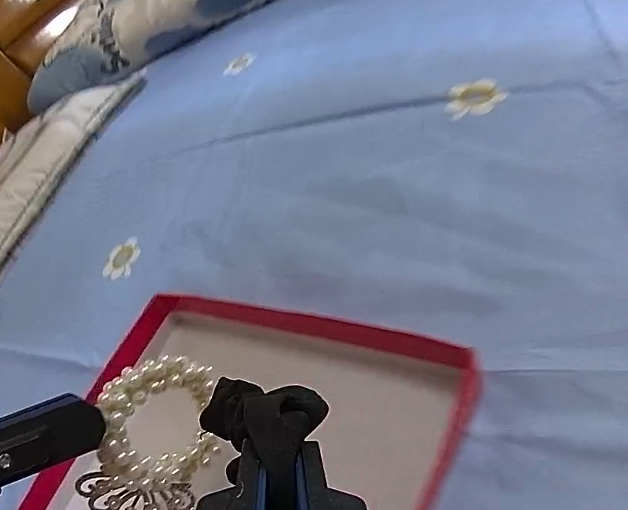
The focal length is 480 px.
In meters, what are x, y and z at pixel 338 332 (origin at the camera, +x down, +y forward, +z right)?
(0.037, 0.229, 0.012)

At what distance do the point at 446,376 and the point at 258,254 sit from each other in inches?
6.40

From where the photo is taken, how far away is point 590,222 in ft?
0.720

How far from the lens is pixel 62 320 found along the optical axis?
0.387m

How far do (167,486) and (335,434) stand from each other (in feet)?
0.261

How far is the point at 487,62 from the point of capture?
0.350 meters

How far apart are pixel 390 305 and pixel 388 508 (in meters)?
0.106

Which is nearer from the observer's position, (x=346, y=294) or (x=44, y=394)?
(x=346, y=294)

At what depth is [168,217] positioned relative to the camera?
1.346ft

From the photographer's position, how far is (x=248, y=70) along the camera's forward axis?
0.556m

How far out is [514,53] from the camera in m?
0.345

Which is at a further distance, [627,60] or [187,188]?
[187,188]

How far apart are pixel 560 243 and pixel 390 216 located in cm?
10.5

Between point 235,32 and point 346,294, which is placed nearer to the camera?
point 346,294

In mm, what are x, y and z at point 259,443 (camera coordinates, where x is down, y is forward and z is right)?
(46, 109, -13)

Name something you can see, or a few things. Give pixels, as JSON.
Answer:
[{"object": "white pearl bracelet", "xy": [157, 419]}]

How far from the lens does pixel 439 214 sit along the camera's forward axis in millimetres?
271

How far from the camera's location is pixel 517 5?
1.314ft
